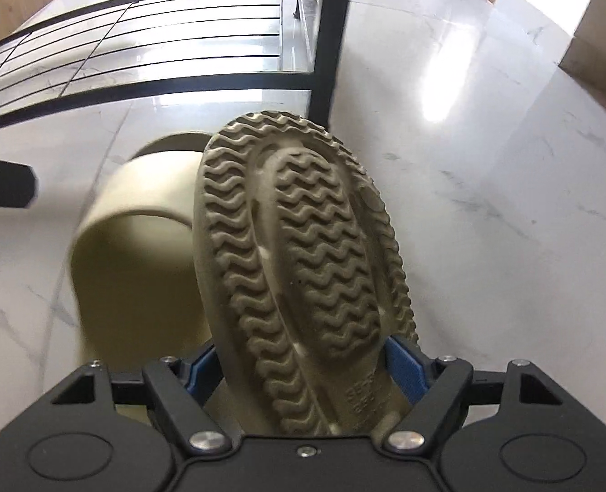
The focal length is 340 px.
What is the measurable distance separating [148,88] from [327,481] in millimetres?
245

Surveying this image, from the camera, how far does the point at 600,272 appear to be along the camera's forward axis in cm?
22.7

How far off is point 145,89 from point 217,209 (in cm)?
16.7

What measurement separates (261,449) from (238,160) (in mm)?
89

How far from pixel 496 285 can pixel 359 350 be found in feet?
0.497

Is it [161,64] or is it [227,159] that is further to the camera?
[161,64]

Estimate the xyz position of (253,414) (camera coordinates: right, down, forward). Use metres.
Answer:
(-0.016, 0.053, 0.095)

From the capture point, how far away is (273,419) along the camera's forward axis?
0.093m

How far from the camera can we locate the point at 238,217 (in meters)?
0.102

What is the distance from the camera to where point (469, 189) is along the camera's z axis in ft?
0.827

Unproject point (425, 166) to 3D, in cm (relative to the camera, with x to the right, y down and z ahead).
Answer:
(9.9, -6.7, 25.9)

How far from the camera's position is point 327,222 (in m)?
0.117

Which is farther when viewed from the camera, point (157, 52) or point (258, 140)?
point (157, 52)

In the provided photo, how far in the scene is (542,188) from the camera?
269mm

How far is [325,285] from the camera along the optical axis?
0.366 feet

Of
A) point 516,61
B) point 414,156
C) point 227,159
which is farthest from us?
point 516,61

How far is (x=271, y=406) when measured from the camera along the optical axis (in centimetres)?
9.3

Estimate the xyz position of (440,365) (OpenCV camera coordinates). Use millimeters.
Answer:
(41, 35, 90)

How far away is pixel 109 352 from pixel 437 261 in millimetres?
216

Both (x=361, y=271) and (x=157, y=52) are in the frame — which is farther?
(x=157, y=52)

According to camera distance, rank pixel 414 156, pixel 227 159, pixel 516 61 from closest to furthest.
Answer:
pixel 227 159 < pixel 414 156 < pixel 516 61

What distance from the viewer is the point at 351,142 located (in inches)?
10.36

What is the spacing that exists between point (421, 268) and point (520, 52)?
0.575m
